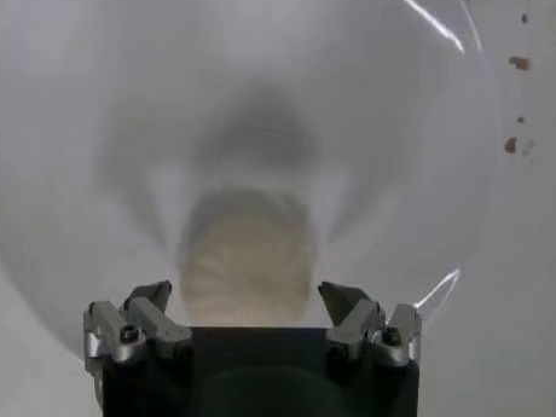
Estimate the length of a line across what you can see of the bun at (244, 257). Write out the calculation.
True span ≈ 8.6 cm
Edges: (182, 257), (313, 259)
Apparent span = √((313 − 182)² + (259 − 257)²) = 131 px
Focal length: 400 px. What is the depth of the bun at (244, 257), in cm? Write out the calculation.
Distance = focal length × true span ÷ apparent span = 400 × 8.6 ÷ 131 = 26.3 cm
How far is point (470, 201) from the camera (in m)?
0.265
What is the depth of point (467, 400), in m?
0.290
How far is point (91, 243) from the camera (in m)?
0.252
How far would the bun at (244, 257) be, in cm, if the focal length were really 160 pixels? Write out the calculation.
Distance = focal length × true span ÷ apparent span = 160 × 8.6 ÷ 131 = 10.5 cm
